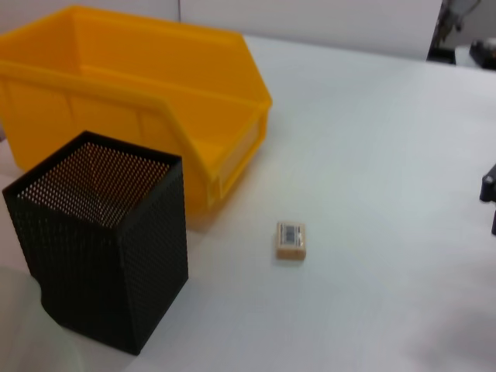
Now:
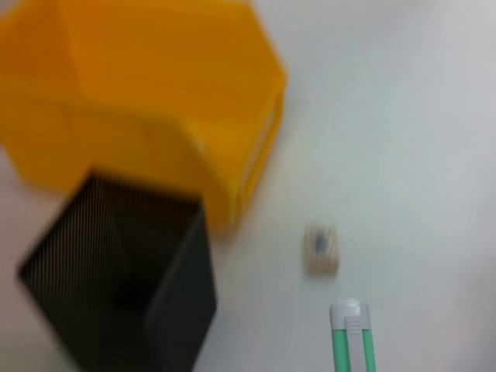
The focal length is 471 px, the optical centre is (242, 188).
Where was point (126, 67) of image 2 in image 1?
[127, 76]
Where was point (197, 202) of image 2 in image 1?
[176, 158]
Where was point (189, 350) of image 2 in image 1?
[155, 308]
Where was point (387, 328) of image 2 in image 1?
[346, 311]
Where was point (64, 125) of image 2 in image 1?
[65, 104]
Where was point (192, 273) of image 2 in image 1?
[165, 224]
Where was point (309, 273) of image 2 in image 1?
[278, 259]
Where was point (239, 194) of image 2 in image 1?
[218, 180]
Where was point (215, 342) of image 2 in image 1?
[182, 311]
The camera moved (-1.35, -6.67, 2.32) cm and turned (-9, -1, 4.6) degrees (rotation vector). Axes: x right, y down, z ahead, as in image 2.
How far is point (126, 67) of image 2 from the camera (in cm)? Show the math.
Same point in image 1: (127, 76)
Lens distortion: small
Corrected for the turn = (127, 76) rotated by (9, 1, -4.6) degrees = (118, 5)
Parallax in y = 5 − 67 = -62 px
Pixels from centre = 5 − 188 = -183 px
Depth = (focal length × move down − pixels from centre × move ahead) / parallax = (471 × (-6.67) − (-183) × 2.32) / (-62) = (-3141.57 − (-424.56)) / (-62) = -2717.01 / (-62) = 43.8 cm
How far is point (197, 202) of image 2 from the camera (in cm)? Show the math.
Same point in image 1: (176, 158)
Lens distortion: small
Corrected for the turn = (176, 158) rotated by (9, 1, -4.6) degrees = (178, 88)
Parallax in y = 88 − 202 = -114 px
Pixels from centre = 88 − 188 = -100 px
Depth = (focal length × move down − pixels from centre × move ahead) / parallax = (471 × (-6.67) − (-100) × 2.32) / (-114) = (-3141.57 − (-232)) / (-114) = -2909.57 / (-114) = 25.5 cm
